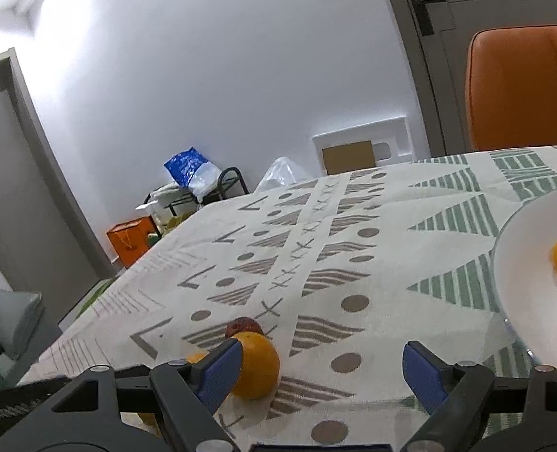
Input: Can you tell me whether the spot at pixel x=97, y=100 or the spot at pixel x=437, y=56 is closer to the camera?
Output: It looks like the spot at pixel x=437, y=56 is nearer.
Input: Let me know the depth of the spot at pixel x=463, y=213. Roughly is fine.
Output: Approximately 27 centimetres.
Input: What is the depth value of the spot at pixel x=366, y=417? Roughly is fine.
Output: Maybe 15 centimetres.
